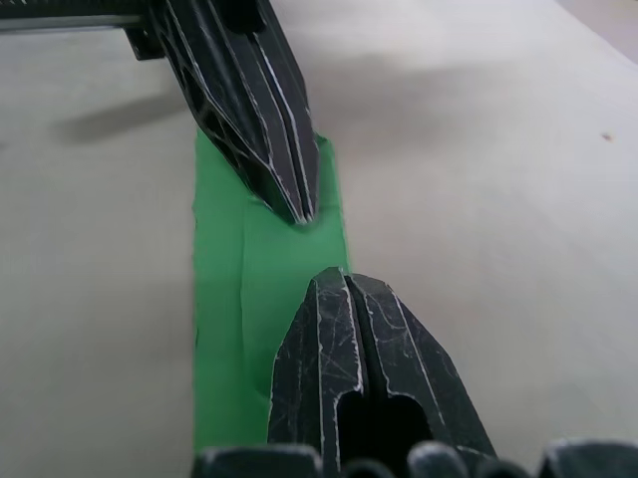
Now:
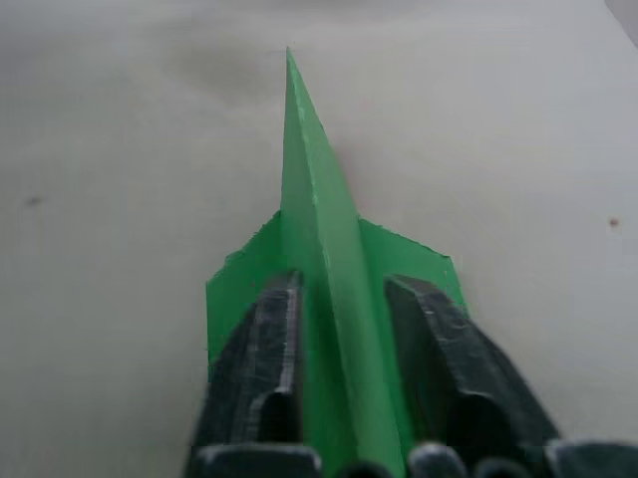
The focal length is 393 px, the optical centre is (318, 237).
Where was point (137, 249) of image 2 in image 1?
[137, 154]
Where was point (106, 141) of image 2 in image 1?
[79, 61]
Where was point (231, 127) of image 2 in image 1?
hidden
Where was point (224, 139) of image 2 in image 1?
hidden
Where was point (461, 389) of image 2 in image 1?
on the gripper
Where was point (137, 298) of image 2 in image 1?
[146, 200]
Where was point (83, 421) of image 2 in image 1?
[96, 342]
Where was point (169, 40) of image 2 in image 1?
out of view
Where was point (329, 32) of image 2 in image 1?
out of view
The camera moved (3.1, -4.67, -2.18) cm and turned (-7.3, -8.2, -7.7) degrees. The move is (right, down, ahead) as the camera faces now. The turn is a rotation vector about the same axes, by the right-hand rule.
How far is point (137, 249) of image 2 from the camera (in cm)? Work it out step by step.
In image 1: (137, 154)
Lens distortion: small
Corrected for the turn = (137, 154) rotated by (7.3, 8.2, 7.7) degrees = (211, 86)
Disparity in y = 86 - 249 = -163 px
Pixels from centre = 86 - 237 = -151 px
Depth = (focal length × move down - pixels from centre × move ahead) / disparity = (393 × (-4.67) - (-151) × (-2.18)) / (-163) = (-1835.31 - 329.18) / (-163) = -2164.49 / (-163) = 13.3 cm
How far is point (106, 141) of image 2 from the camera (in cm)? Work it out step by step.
In image 1: (79, 61)
Lens distortion: small
Corrected for the turn = (79, 61) rotated by (7.3, 8.2, 7.7) degrees = (165, -15)
Disparity in y = -15 - 141 = -156 px
Pixels from centre = -15 - 237 = -252 px
Depth = (focal length × move down - pixels from centre × move ahead) / disparity = (393 × (-4.67) - (-252) × (-2.18)) / (-156) = (-1835.31 - 549.36) / (-156) = -2384.67 / (-156) = 15.3 cm
